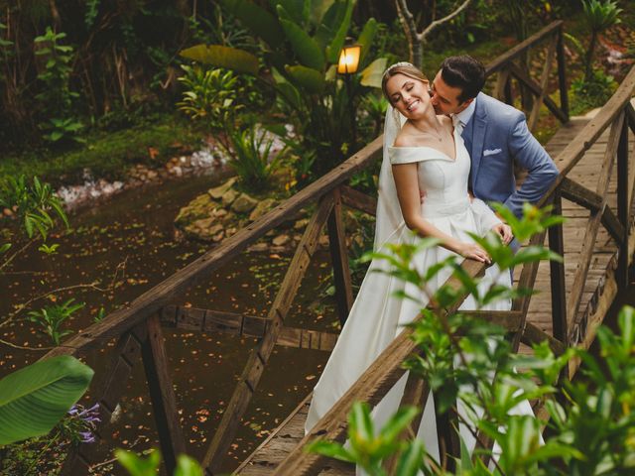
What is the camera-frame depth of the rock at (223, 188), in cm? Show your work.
Edges: (208, 194), (236, 179)
True span across the view ≈ 34.5 cm
Span in the image = √((236 - 208)² + (194 - 179)²) = 32 px
Focal length ≈ 800 px
Depth = focal length × true span / span in the image = 800 × 34.5 / 32 = 862.5 cm
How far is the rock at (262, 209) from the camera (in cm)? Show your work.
Edges: (248, 220), (276, 201)
True span across the view ≈ 34.4 cm
Span in the image = √((276 - 248)² + (220 - 201)²) = 34 px
Depth = focal length × true span / span in the image = 800 × 34.4 / 34 = 809.4 cm
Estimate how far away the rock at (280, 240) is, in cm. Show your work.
Edges: (272, 244), (289, 236)
True span across the view ≈ 18.1 cm
Span in the image = √((289 - 272)² + (244 - 236)²) = 19 px
Depth = focal length × true span / span in the image = 800 × 18.1 / 19 = 762.1 cm
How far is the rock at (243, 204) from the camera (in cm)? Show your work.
Edges: (250, 196), (236, 213)
True span across the view ≈ 23.0 cm
Span in the image = √((250 - 236)² + (213 - 196)²) = 22 px
Depth = focal length × true span / span in the image = 800 × 23.0 / 22 = 836.4 cm
